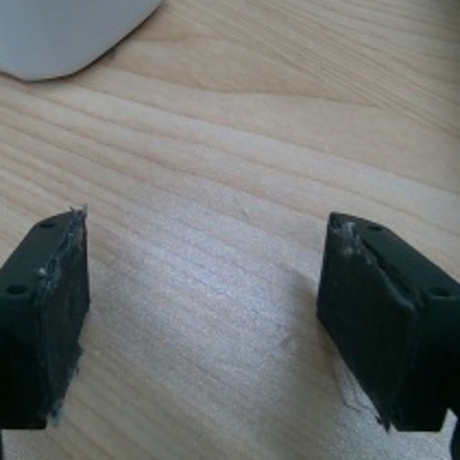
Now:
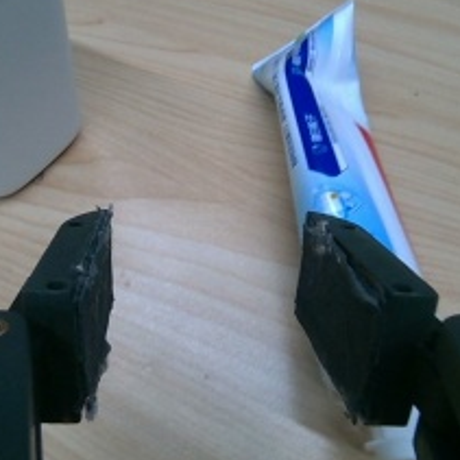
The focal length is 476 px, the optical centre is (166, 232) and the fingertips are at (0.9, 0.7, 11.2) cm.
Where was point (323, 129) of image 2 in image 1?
out of view
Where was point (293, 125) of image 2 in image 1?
out of view
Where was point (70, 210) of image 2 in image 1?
[155, 104]
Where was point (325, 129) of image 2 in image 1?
out of view
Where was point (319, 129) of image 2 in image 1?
out of view
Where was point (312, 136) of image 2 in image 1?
out of view
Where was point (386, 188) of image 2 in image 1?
out of view
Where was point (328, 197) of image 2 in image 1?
out of view
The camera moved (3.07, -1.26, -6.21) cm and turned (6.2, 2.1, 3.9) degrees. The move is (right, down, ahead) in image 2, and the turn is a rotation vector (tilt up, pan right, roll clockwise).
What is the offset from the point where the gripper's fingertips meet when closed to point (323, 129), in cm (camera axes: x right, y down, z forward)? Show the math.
Same point in image 1: out of view, so can't triangulate
Estimated depth ≈ 18.0 cm
Right of the camera = (x - centre x) × depth / focal length = (323 - 166) × 18.0 / 476 = 5.9 cm
Down from the camera = (y - centre y) × depth / focal length = (129 - 232) × 18.0 / 476 = -3.9 cm
Offset = (right, down, depth) - fingertips = (5.9, -3.9, 18.0) - (0.9, 0.7, 11.2) = (5.0, -4.6, 6.8) cm
Between the fingers? no
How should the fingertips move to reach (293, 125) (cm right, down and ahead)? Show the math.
Same point in image 1: out of view, so can't triangulate
Estimated depth ≈ 18.5 cm
Right of the camera = (x - centre x) × depth / focal length = (293 - 166) × 18.5 / 476 = 4.9 cm
Down from the camera = (y - centre y) × depth / focal length = (125 - 232) × 18.5 / 476 = -4.2 cm
Offset = (right, down, depth) - fingertips = (4.9, -4.2, 18.5) - (0.9, 0.7, 11.2) = (4.0, -4.9, 7.3) cm
Between the fingers? no
